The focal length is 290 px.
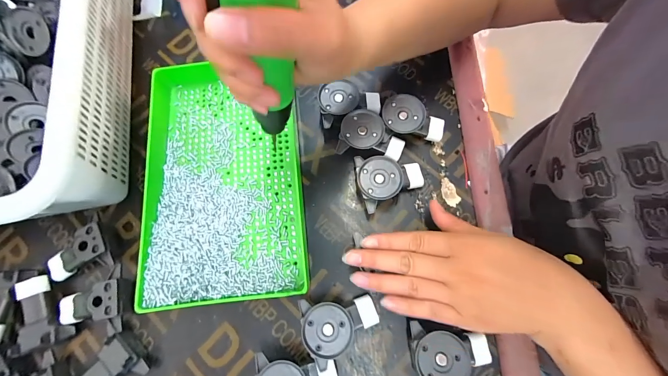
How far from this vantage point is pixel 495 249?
0.218 meters

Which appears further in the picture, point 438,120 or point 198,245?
point 438,120

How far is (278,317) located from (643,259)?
27.4 cm

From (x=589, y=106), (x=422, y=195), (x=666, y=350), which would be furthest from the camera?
(x=422, y=195)

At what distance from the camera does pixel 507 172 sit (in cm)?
34.6

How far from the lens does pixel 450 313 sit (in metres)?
0.218

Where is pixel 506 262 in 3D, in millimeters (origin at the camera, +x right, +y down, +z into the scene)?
(128, 55, 212)

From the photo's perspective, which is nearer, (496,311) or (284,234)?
(496,311)

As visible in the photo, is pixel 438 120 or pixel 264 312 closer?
pixel 264 312

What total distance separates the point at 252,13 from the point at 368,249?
0.621 feet

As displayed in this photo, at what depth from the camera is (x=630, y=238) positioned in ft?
0.608

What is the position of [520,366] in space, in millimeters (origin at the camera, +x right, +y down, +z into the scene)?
(159, 151, 243)

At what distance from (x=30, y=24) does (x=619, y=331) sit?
0.559 metres

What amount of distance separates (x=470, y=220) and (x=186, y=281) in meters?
0.274

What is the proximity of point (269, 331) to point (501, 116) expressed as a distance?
41.36 inches

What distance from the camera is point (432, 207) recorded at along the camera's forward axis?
264mm

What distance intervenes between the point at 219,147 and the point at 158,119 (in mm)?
76

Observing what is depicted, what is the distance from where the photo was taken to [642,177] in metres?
0.179

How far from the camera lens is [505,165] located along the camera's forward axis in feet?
1.169

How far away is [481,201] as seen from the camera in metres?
0.284

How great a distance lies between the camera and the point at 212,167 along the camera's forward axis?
0.299 m

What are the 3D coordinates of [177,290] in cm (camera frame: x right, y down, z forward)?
(-13.8, 9.0, 25.3)

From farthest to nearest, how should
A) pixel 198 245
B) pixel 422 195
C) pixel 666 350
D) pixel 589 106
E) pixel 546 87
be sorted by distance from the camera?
pixel 546 87, pixel 422 195, pixel 198 245, pixel 589 106, pixel 666 350
